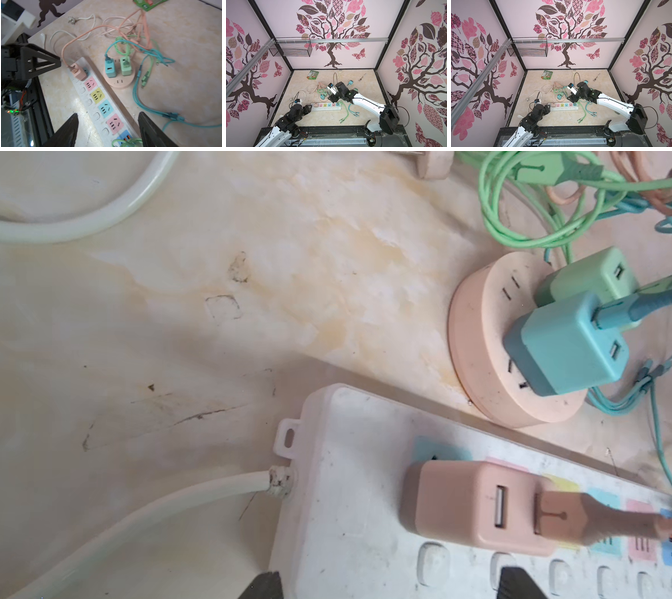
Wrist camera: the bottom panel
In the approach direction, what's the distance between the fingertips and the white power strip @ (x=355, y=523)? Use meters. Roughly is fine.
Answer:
0.05 m
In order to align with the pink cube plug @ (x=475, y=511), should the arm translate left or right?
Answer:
right
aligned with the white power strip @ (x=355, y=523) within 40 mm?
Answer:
yes
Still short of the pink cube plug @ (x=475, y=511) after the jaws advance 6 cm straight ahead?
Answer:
no
